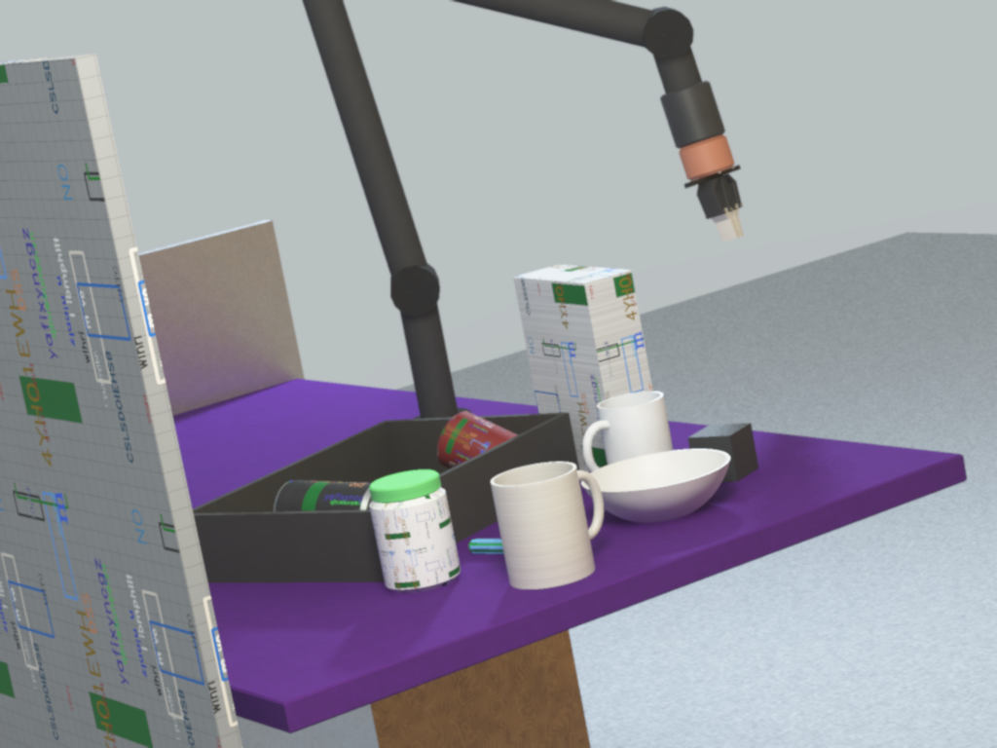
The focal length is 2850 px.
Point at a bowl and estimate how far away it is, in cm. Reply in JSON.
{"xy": [660, 484], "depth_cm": 302.2}
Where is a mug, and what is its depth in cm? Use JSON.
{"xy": [546, 524], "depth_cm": 275.1}
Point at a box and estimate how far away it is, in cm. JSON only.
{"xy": [582, 343], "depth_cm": 314.8}
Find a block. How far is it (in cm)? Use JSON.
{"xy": [729, 444], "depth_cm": 303.5}
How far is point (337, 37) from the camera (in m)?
3.40
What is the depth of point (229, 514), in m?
3.00
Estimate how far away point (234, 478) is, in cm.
354.3
